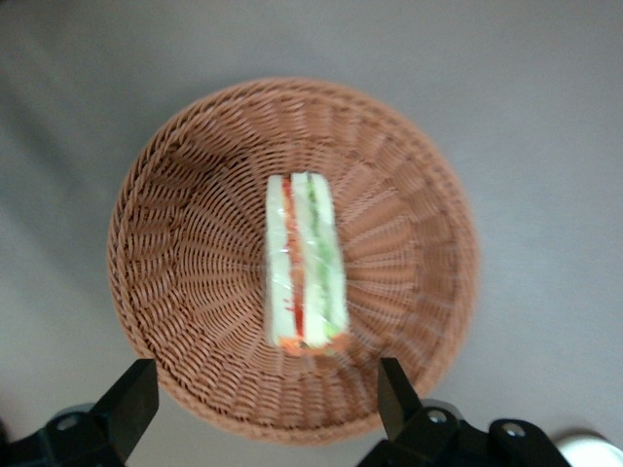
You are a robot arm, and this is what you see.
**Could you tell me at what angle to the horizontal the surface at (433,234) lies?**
about 56 deg

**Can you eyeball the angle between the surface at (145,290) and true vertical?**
about 27 deg

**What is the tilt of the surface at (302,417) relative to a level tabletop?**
about 58 deg

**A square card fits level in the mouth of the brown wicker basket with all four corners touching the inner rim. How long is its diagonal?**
about 27 cm

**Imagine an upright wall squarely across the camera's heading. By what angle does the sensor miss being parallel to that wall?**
about 79 deg

